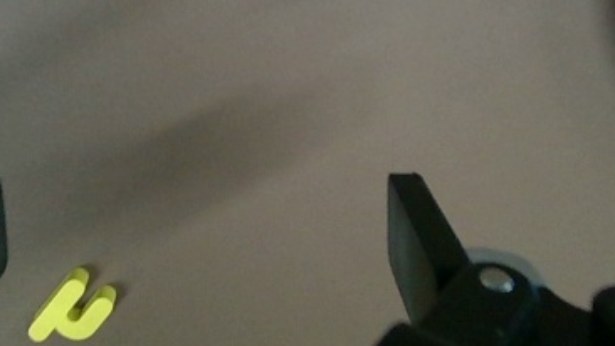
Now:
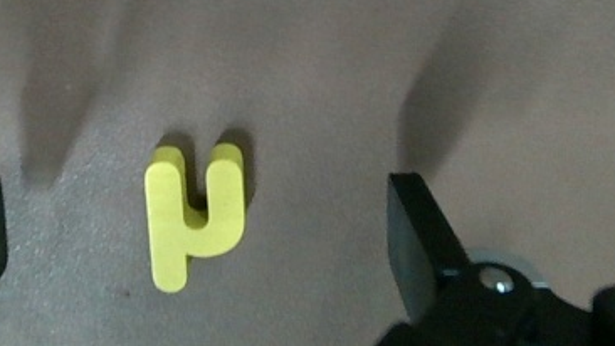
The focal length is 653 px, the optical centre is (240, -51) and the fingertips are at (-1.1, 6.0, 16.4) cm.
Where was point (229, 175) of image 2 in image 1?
[102, 305]
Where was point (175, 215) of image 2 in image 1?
[63, 308]
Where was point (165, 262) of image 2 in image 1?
[43, 326]
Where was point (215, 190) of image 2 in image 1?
[91, 310]
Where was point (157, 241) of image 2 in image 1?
[47, 314]
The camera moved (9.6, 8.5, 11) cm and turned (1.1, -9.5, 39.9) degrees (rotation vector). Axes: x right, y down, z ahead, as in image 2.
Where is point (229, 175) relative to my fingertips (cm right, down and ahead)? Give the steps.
Same point in image 1: (102, 305)
Lens distortion: small
Corrected for the turn = (102, 305) rotated by (-1.1, 9.5, -39.9) degrees = (471, 294)
Parallax in x = 471 - 229 = 242 px
Pixels from centre = 471 - 240 = 231 px
Depth = (focal length × move right - pixels from centre × move ahead) / parallax = (653 × 9.6 - 231 × 11) / 242 = (6268.8 - 2541) / 242 = 3727.8 / 242 = 15.4 cm
Right of the camera = (x - centre x) × depth / focal length = (229 - 240) × 15.4 / 653 = -0.3 cm
Down from the camera = (y - centre y) × depth / focal length = (175 - (-51)) × 15.4 / 653 = 5.3 cm
Offset = (right, down, depth) - fingertips = (-0.3, 5.3, 15.4) - (-1.1, 6.0, 16.4) = (0.8, -0.7, -1.0) cm
Is that point where the fingertips would close? yes
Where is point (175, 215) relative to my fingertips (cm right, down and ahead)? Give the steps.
Same point in image 1: (63, 308)
Lens distortion: small
Corrected for the turn = (63, 308) rotated by (-1.1, 9.5, -39.9) degrees = (441, 318)
Parallax in x = 441 - 175 = 266 px
Pixels from centre = 441 - 240 = 201 px
Depth = (focal length × move right - pixels from centre × move ahead) / parallax = (653 × 9.6 - 201 × 11) / 266 = (6268.8 - 2211) / 266 = 4057.8 / 266 = 15.3 cm
Right of the camera = (x - centre x) × depth / focal length = (175 - 240) × 15.3 / 653 = -1.5 cm
Down from the camera = (y - centre y) × depth / focal length = (215 - (-51)) × 15.3 / 653 = 6.2 cm
Offset = (right, down, depth) - fingertips = (-1.5, 6.2, 15.3) - (-1.1, 6.0, 16.4) = (-0.4, 0.2, -1.1) cm
Is that point where the fingertips would close? yes
